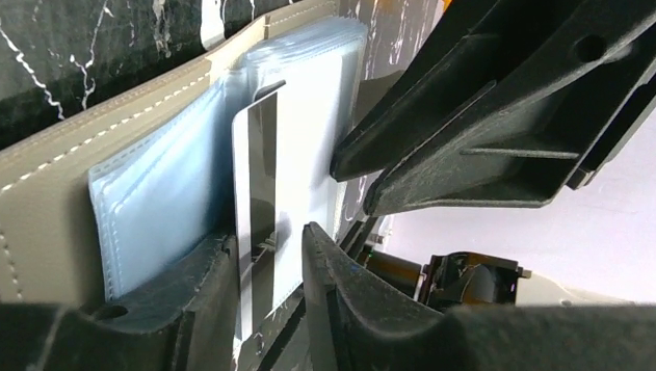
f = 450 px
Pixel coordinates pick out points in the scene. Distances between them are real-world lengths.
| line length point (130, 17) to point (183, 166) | 0.03 m. |
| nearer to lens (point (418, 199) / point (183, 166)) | Point (183, 166). |
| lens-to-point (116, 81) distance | 0.08 m. |
